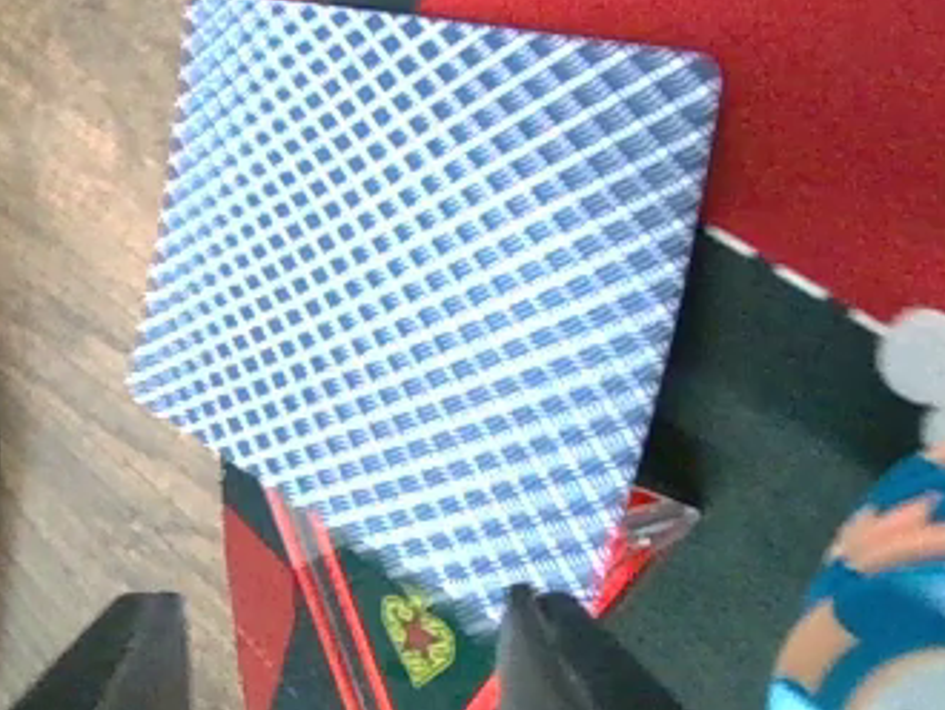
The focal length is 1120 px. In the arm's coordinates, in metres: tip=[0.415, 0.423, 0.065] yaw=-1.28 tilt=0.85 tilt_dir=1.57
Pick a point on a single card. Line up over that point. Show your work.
Single card: at (428, 310)
Going straight down, the gripper lands at: (558, 544)
Error right in the picture ≈ -0.022 m
Error up in the picture ≈ 0.020 m
Picture right, in the arm's axes = (cos(yaw), sin(yaw)) = (cos(-1.28), sin(-1.28)) = (0.287, -0.958)
Picture up, in the arm's axes = (-sin(yaw), cos(yaw)) = (0.958, 0.287)
Move = error right · picture right + error up · picture up = -0.022 · (0.287, -0.958) + 0.020 · (0.958, 0.287) = (0.013, 0.027) m
Target = tip + move = (0.415, 0.423) + (0.013, 0.027) = (0.428, 0.450) m
Length of the move = √(0.013² + 0.027²) = 0.030 m
Lined up to begin with (within 0.02 m)? 0.030 ≥ 0.02, so no
